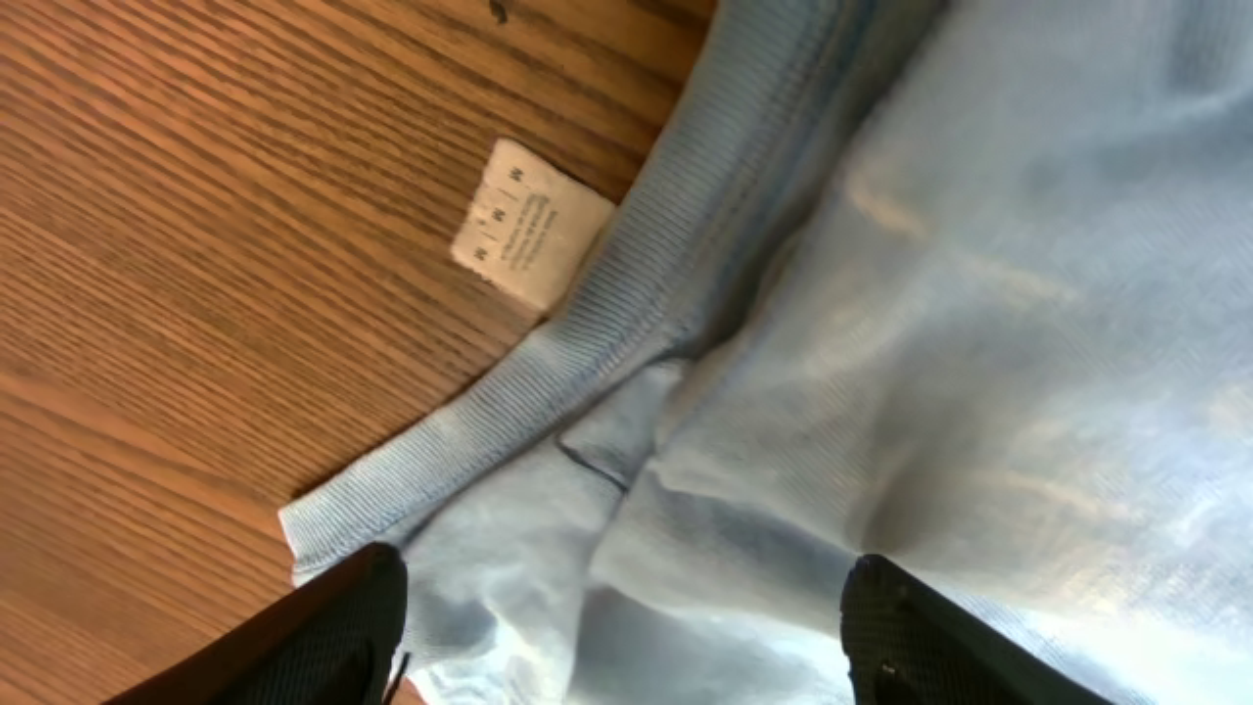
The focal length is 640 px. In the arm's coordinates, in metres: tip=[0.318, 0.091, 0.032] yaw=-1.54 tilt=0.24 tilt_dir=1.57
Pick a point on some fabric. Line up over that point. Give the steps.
Fabric: at (893, 353)
Where the gripper would land: (667, 452)
Offset right in the image ~ 0.039 m
Offset up in the image ~ 0.026 m
Image right, in the arm's axes = (cos(yaw), sin(yaw)) = (cos(-1.54), sin(-1.54)) = (0.031, -1.000)
Image up, in the arm's axes = (-sin(yaw), cos(yaw)) = (1.000, 0.031)
Move = offset right * image right + offset up * image up = 0.039 * (0.031, -1.000) + 0.026 * (1.000, 0.031) = (0.027, -0.038) m
Target = tip + move = (0.318, 0.091) + (0.027, -0.038) = (0.345, 0.053) m
Length of the move = sqrt(0.027**2 + (-0.038)**2) = 0.047 m
Lined up already (within 0.02 m)? 0.047 >= 0.02, so no
